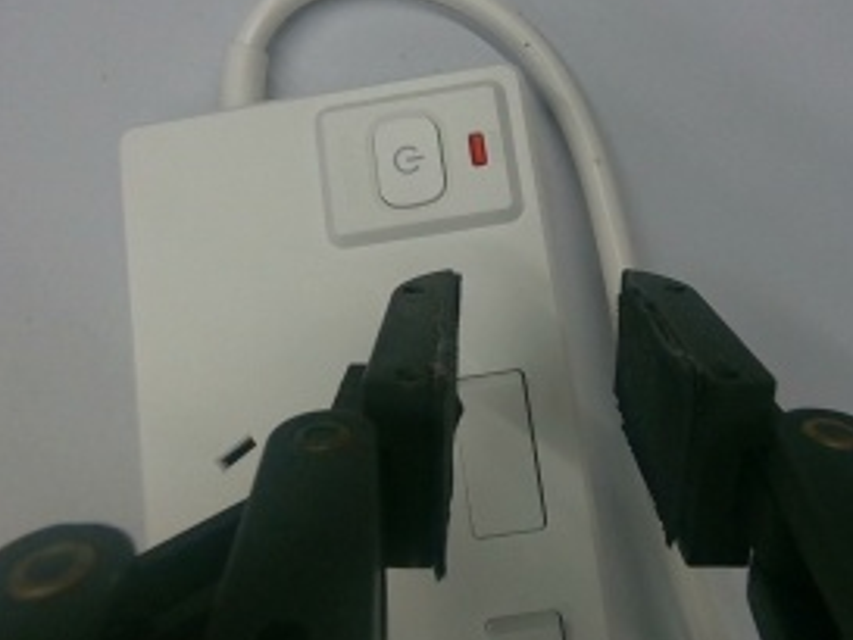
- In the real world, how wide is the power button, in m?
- 0.013 meters
